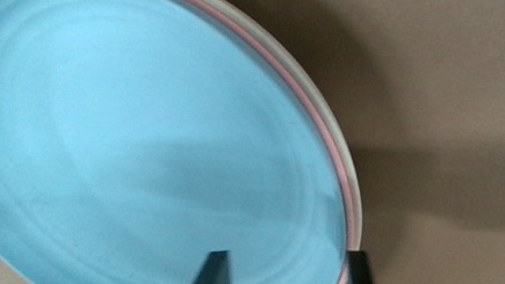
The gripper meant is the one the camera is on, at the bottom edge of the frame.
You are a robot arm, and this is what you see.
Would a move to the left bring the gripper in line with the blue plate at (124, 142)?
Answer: yes
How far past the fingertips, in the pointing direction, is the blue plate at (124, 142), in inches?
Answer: That'd be 1.7 inches.
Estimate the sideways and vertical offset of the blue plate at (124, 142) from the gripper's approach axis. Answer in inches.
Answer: Move 3.0 inches left and 1.6 inches up.
